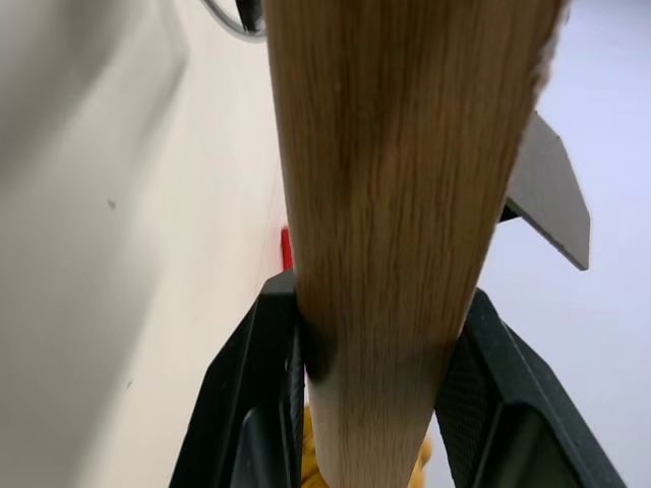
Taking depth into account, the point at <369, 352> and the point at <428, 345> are one centimetre apart.
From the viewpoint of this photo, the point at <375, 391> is eight centimetres away.
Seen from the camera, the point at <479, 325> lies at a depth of seven centimetres.
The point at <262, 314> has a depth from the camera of seven centimetres.
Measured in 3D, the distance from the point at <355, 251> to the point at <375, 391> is four centimetres.
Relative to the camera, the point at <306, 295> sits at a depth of seven centimetres.
